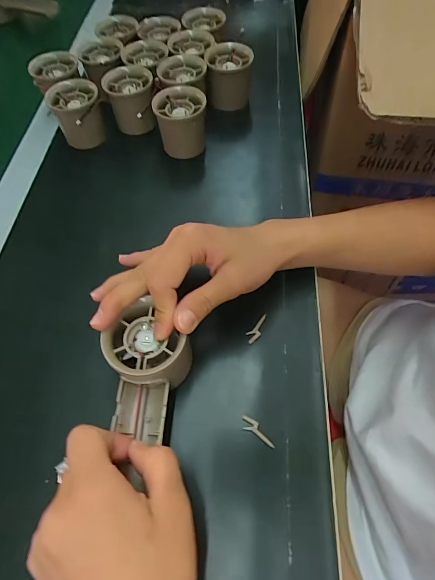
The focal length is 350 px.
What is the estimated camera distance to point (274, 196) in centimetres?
38.2

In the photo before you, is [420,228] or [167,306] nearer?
[167,306]

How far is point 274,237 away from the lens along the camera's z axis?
269 millimetres

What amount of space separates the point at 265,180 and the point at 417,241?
16.4 centimetres

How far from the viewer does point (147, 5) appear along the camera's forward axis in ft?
2.031

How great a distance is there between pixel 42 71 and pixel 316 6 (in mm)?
512

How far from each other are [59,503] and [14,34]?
77.8cm

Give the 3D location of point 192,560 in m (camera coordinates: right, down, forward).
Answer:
(-0.012, 0.132, 0.172)

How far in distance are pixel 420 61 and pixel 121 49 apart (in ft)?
1.200

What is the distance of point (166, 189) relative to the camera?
402 millimetres

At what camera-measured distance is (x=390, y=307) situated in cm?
47.0

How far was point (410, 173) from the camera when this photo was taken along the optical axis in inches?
19.18

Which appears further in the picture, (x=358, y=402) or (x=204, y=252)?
(x=358, y=402)

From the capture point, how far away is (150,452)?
199 mm

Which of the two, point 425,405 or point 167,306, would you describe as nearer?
point 167,306

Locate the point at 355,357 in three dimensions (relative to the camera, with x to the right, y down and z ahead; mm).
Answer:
(169, 82, 429)

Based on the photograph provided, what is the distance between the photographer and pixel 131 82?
40.5 cm

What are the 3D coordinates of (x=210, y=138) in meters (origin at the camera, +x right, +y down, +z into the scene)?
(-0.008, -0.172, 0.396)

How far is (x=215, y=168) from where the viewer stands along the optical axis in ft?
1.285

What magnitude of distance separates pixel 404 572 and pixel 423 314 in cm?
26.4

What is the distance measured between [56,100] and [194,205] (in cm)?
18.9

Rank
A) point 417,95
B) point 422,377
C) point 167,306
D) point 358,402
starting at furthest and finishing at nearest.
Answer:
point 417,95 → point 358,402 → point 422,377 → point 167,306

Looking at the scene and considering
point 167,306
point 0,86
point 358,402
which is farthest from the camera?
point 0,86
